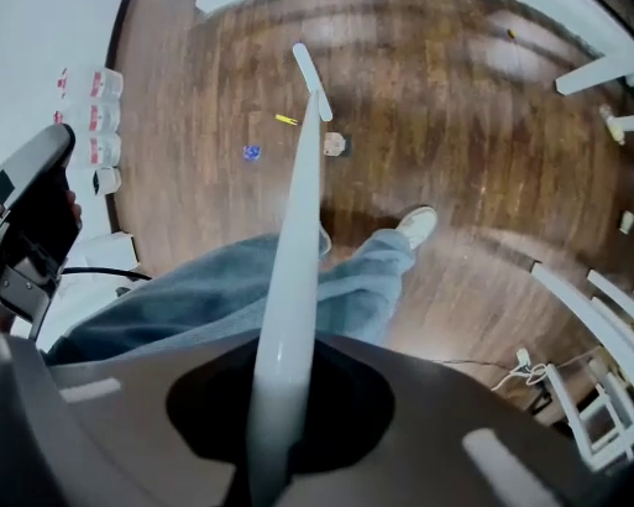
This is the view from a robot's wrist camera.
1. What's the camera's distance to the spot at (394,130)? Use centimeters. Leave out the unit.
52.9
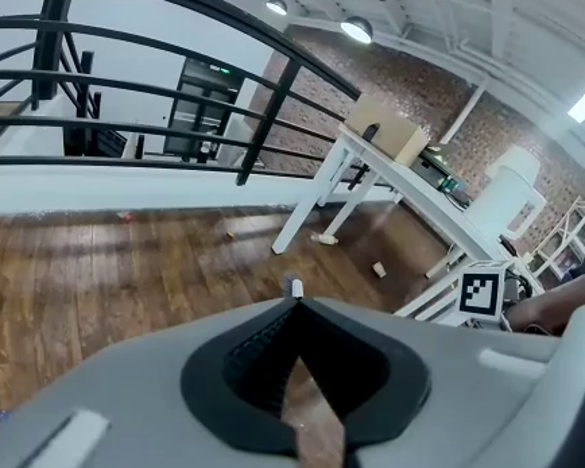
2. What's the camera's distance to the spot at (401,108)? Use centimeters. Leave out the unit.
298.9
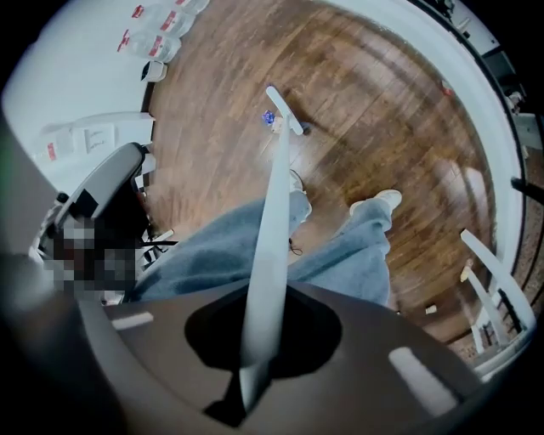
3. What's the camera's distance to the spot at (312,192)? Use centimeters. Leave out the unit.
64.8
